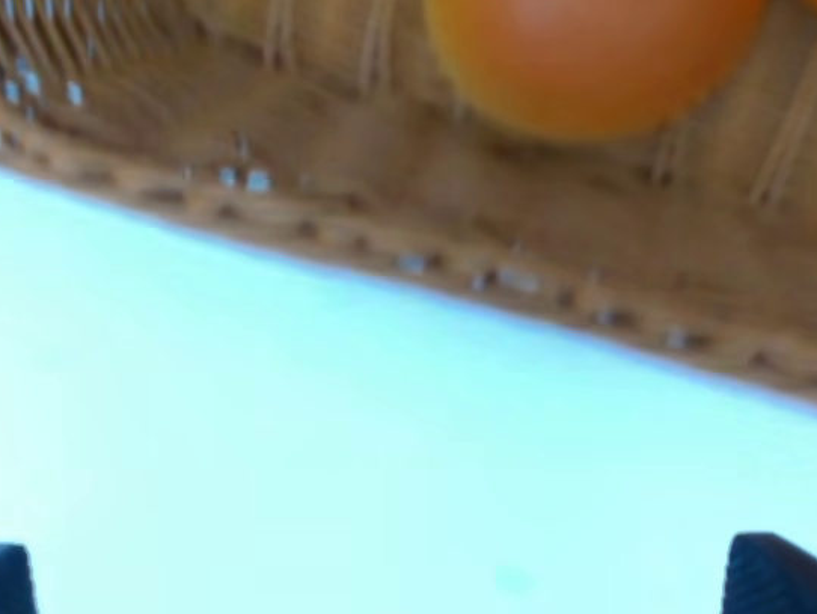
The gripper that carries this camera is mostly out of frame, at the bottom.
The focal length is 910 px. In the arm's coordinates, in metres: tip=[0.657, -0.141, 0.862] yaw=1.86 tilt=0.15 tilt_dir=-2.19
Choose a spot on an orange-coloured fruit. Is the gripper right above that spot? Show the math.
Orange-coloured fruit: at (593, 46)
Going straight down, the gripper lands at: (409, 338)
Error right in the image ≈ 0.039 m
Error up in the image ≈ 0.072 m
Image right, in the arm's axes = (cos(yaw), sin(yaw)) = (cos(1.86), sin(1.86)) = (-0.285, 0.958)
Image up, in the arm's axes = (-sin(yaw), cos(yaw)) = (-0.958, -0.285)
Move = error right × image right + error up × image up = 0.039 × (-0.285, 0.958) + 0.072 × (-0.958, -0.285) = (-0.080, 0.017) m
Target = tip + move = (0.657, -0.141) + (-0.080, 0.017) = (0.577, -0.124) m
Distance to move = √((-0.080)² + 0.017²) = 0.082 m
Lined up (within 0.02 m)? 0.082 ≥ 0.02, so no
